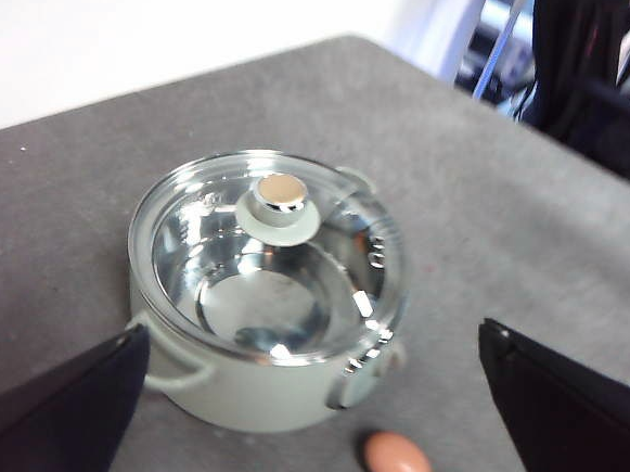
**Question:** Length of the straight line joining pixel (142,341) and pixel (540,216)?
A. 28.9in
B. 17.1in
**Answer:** A.

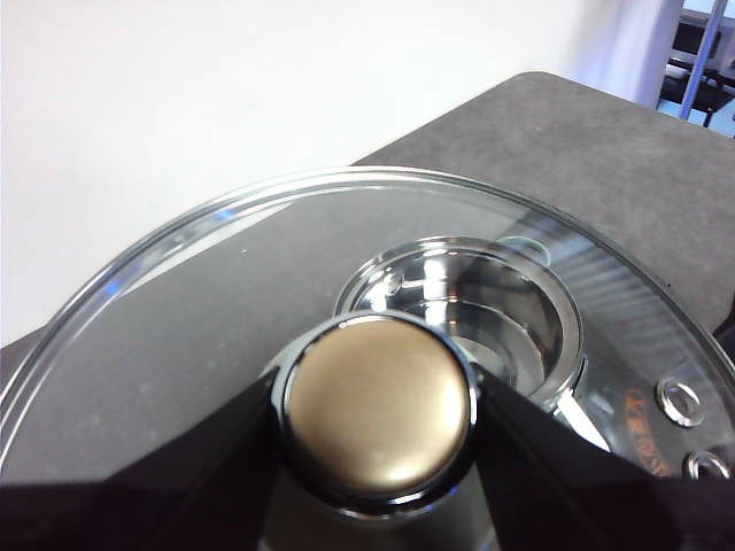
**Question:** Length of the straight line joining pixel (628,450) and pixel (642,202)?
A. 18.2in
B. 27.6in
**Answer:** B.

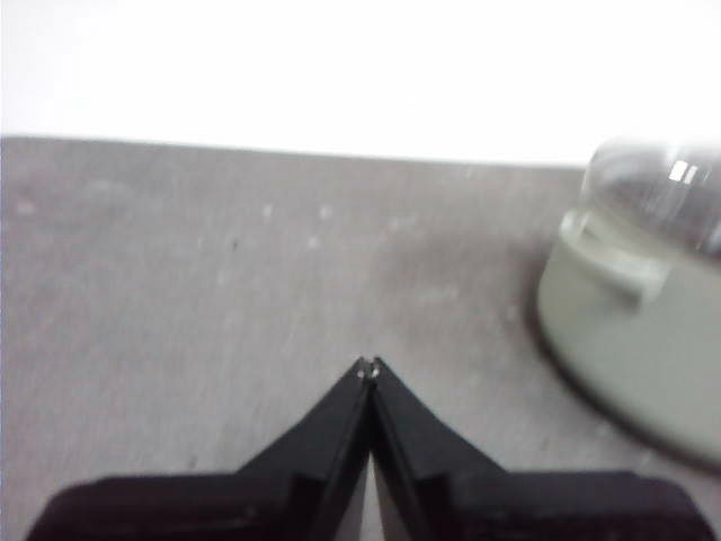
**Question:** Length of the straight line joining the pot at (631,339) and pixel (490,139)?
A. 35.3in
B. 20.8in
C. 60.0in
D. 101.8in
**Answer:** B.

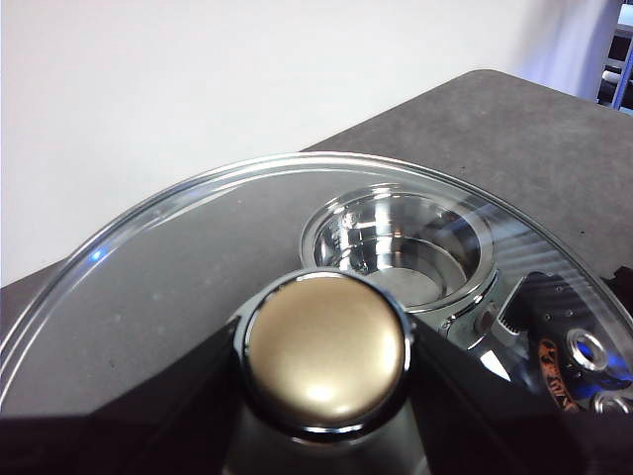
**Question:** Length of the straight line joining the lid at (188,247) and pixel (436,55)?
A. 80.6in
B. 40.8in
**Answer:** B.

